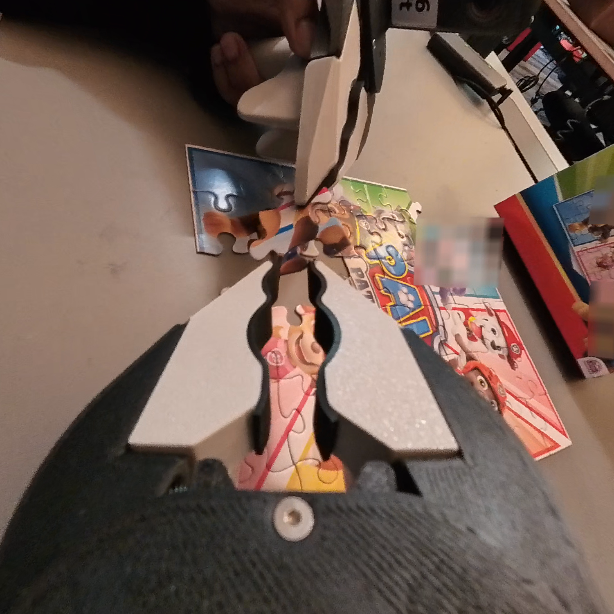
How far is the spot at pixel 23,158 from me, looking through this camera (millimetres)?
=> Around 152 millimetres.
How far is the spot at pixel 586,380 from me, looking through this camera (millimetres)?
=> Around 312 millimetres.
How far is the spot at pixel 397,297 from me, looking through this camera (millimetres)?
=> Around 238 millimetres.
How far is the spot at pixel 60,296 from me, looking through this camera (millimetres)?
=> Around 138 millimetres.
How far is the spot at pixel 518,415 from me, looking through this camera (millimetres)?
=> Around 248 millimetres.
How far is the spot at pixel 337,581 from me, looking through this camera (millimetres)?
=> Around 46 millimetres.
